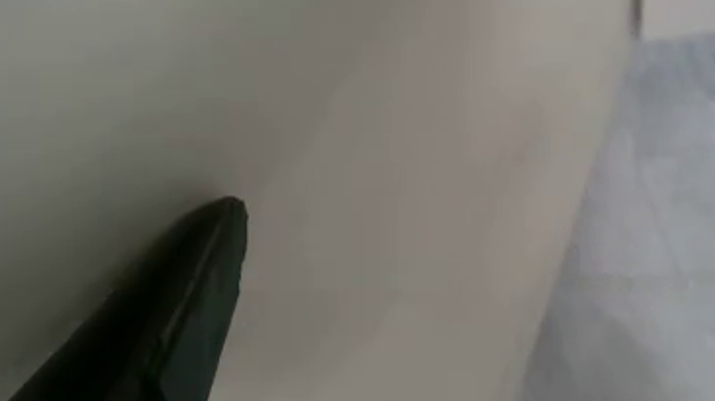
What's the depth of the spot at pixel <608, 353> in this frame? Round it. Answer: Approx. 66 centimetres
What's the as-the-crow-flies distance from the spot at pixel <667, 235> to the spot at pixel <612, 178>? Round it. Answer: Approx. 8 centimetres
please estimate depth for the spot at pixel <594, 208>
Round it. Answer: Approx. 69 centimetres
Can you tell how far the spot at pixel <537, 398> is from the camera? Round it. Answer: Approx. 68 centimetres
I'm checking: the spot at pixel <627, 177> further than 140 centimetres from the camera? Answer: Nope
Depth of the spot at pixel <612, 178> from the viewer? Round it. Answer: Approx. 67 centimetres
Report the depth value at the spot at pixel <667, 235>. Round it. Answer: Approx. 65 centimetres
